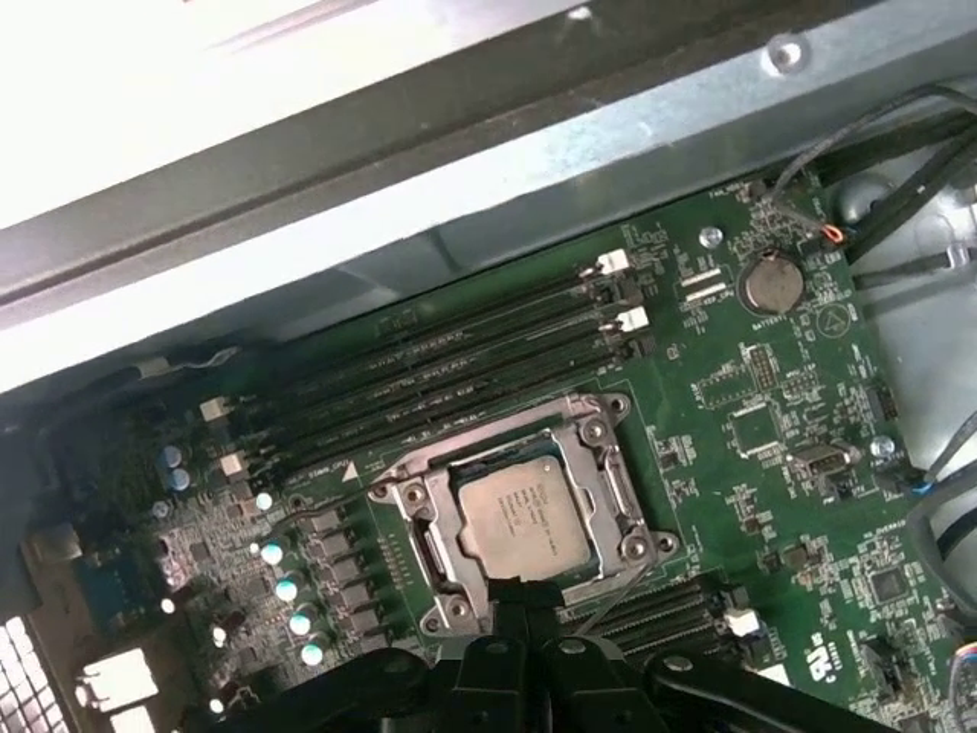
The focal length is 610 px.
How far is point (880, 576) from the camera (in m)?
0.23
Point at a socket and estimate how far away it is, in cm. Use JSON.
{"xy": [441, 501], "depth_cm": 22.2}
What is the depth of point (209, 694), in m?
0.23
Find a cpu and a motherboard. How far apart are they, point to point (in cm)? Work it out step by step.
Cpu: pixel (522, 521), depth ≈ 22.2 cm
Motherboard: pixel (764, 443), depth ≈ 22.7 cm
Offset in the image plane ≈ 9.6 cm
Depth offset = 22.7 - 22.2 = 0.5 cm
Distance = √(offset in the image plane² + depth offset²) = √(9.6² + 0.5²) = 9.6 cm
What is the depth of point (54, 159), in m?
0.25
